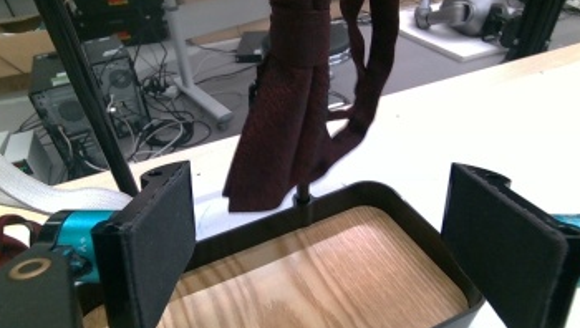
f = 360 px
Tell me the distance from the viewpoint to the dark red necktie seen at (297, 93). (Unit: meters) The camera is separated from the dark red necktie seen at (297, 93) by 0.13 m.
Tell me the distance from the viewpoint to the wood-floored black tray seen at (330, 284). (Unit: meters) The camera is separated from the wood-floored black tray seen at (330, 284) by 0.20 m.
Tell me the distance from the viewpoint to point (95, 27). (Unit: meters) The camera is separated from point (95, 27) by 2.27 m.
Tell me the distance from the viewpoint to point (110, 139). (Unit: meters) The camera is separated from point (110, 139) by 0.14 m.
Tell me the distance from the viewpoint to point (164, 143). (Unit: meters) The camera is separated from point (164, 143) by 1.45 m.
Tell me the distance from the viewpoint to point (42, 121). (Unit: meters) The camera is separated from point (42, 121) by 1.19 m.
